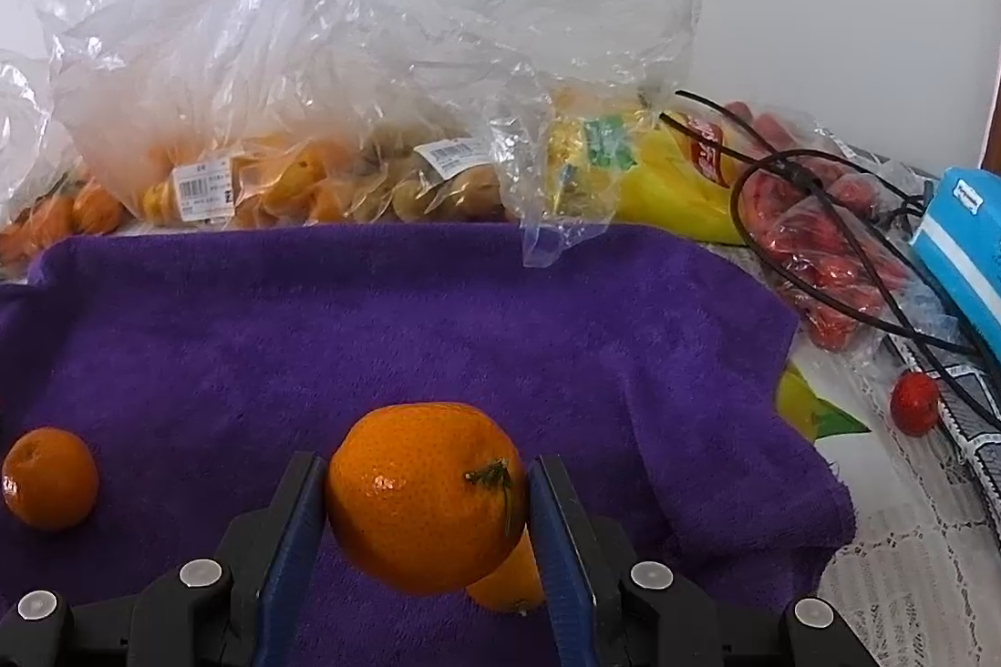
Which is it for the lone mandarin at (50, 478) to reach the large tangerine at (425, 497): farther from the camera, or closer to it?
closer
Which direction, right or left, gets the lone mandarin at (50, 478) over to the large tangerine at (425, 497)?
right
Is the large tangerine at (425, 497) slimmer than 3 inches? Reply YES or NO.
YES.
